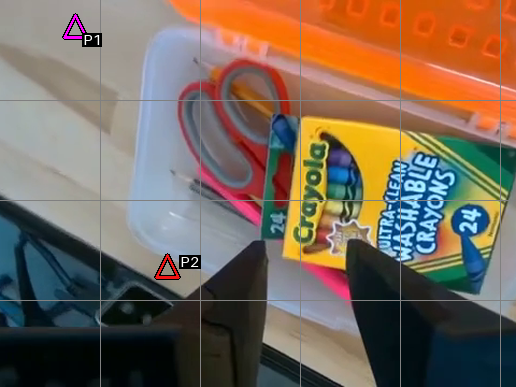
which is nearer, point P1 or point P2 Point P1 is the nearer one.
